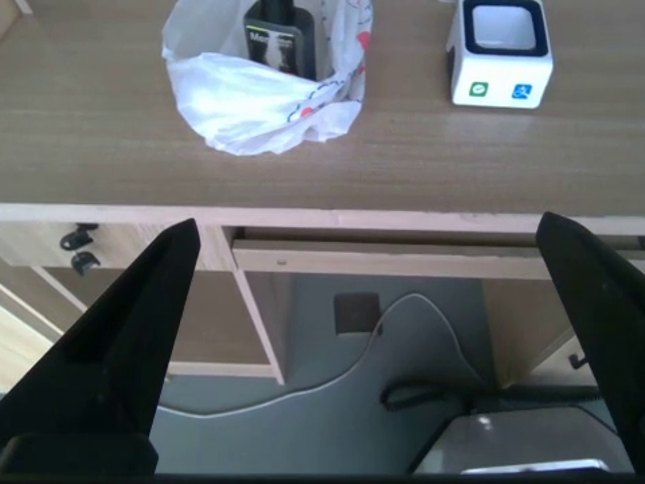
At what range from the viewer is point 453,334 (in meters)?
1.063

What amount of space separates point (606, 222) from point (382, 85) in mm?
273

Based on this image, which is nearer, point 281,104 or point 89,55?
point 281,104

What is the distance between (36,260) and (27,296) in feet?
0.403

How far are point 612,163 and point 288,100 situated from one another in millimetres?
326

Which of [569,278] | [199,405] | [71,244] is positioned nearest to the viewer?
[569,278]

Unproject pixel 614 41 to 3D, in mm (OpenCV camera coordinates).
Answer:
(372, -255, 563)

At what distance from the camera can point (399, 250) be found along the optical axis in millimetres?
505

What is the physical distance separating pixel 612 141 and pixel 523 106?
0.315 ft

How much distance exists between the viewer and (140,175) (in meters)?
0.437

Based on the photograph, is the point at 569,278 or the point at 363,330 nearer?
the point at 569,278

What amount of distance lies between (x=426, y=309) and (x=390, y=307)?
0.091 m

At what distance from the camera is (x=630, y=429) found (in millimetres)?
89

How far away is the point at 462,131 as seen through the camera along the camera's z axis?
46.8cm

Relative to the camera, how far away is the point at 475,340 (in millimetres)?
1052

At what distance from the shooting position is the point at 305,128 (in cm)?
42.1

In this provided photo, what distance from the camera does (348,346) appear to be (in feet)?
3.465

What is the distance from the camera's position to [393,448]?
926 mm

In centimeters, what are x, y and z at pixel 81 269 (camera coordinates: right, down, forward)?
(-25.9, 3.0, 47.9)

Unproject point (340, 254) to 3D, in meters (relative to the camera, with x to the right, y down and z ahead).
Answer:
(0.022, 0.015, 0.512)

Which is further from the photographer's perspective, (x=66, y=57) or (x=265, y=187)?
(x=66, y=57)

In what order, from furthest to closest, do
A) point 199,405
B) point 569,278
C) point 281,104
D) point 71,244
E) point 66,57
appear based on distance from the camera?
point 199,405
point 66,57
point 71,244
point 281,104
point 569,278

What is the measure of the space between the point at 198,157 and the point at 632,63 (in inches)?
20.56
